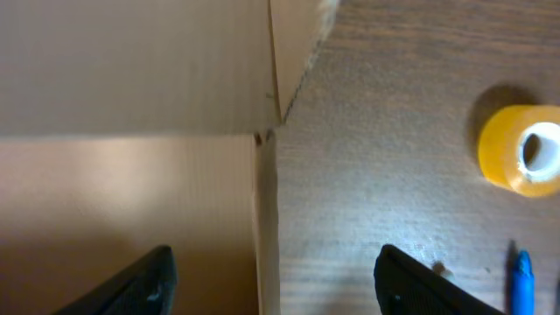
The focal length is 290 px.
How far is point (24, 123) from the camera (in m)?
0.15
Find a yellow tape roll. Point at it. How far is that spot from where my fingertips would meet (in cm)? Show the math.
Where the fingertips would meet: at (278, 258), depth: about 9.5 cm
Yellow tape roll: at (520, 136), depth: about 16.7 cm
Forward = object depth - fingertip depth = 16.7 - 9.5 = 7.2 cm
Right of the fingertips: about 14.3 cm
Down from the fingertips: about -4.7 cm
Straight-line distance = sqrt(forward^2 + right^2 + down^2) = sqrt(7.2^2 + 14.3^2 + (-4.7)^2) = 16.7 cm
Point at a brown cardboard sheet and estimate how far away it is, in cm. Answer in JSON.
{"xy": [106, 198], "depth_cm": 16.6}
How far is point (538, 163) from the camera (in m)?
0.18
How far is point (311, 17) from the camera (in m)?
0.16
